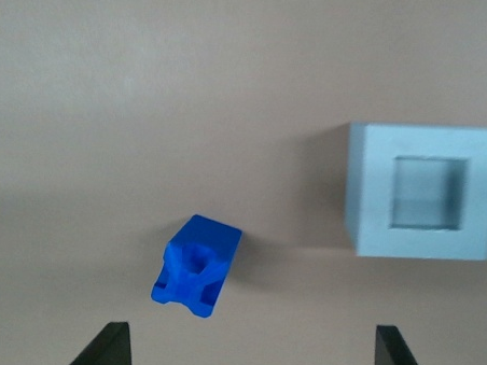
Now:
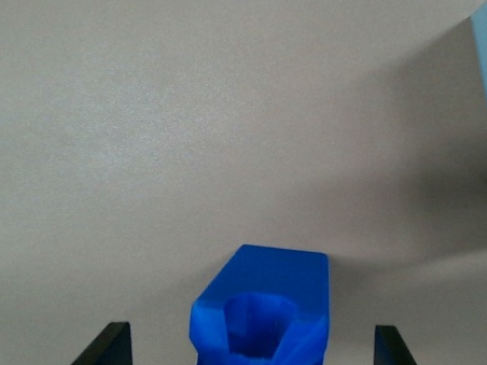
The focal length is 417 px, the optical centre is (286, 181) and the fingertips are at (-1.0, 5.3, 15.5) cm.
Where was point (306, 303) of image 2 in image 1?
[221, 254]
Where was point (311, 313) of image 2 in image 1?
[222, 259]
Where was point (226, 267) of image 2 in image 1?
[185, 227]
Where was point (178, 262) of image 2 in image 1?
[155, 215]
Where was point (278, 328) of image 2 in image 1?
[204, 262]
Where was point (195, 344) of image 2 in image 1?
[165, 261]
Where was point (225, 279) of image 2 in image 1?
[184, 233]
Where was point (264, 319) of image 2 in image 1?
[199, 257]
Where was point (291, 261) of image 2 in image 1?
[220, 230]
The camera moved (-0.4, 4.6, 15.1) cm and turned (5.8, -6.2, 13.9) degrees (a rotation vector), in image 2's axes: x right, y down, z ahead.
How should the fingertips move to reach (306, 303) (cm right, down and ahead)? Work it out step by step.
Same point in image 1: (221, 254)
Lens distortion: small
With the camera's turn undone = (221, 254) rotated by (-5.8, 6.2, -13.9) degrees = (290, 306)
Shift in x = 290 − 306 = -16 px
Pixels from centre = 290 − 286 = 4 px
Depth = (focal length × move right − pixels from centre × move ahead) ÷ shift = (417 × (-0.4) − 4 × 15.1) ÷ (-16) = (-166.8 − 60.4) ÷ (-16) = -227.2 ÷ (-16) = 14.2 cm
Right of the camera = (x − centre x) × depth ÷ focal length = (306 − 286) × 14.2 ÷ 417 = 0.7 cm
Down from the camera = (y − centre y) × depth ÷ focal length = (303 − 181) × 14.2 ÷ 417 = 4.2 cm
From the fingertips = (right, down, depth) − fingertips = (0.7, 4.2, 14.2) − (-1.0, 5.3, 15.5) = (1.7, -1.1, -1.3) cm
Would closing now pinch that exact spot? maybe
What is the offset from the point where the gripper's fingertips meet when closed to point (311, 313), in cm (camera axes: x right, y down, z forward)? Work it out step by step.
Same point in image 1: (222, 259)
Lens distortion: small
With the camera's turn undone = (222, 259) rotated by (-5.8, 6.2, -13.9) degrees = (292, 310)
Shift in x = 292 − 311 = -19 px
Pixels from centre = 292 − 286 = 6 px
Depth = (focal length × move right − pixels from centre × move ahead) ÷ shift = (417 × (-0.4) − 6 × 15.1) ÷ (-19) = (-166.8 − 90.6) ÷ (-19) = -257.4 ÷ (-19) = 13.5 cm
Right of the camera = (x − centre x) × depth ÷ focal length = (311 − 286) × 13.5 ÷ 417 = 0.8 cm
Down from the camera = (y − centre y) × depth ÷ focal length = (313 − 181) × 13.5 ÷ 417 = 4.3 cm
From the fingertips = (right, down, depth) − fingertips = (0.8, 4.3, 13.5) − (-1.0, 5.3, 15.5) = (1.8, -1.0, -2.0) cm
Would closing now pinch that exact spot? maybe
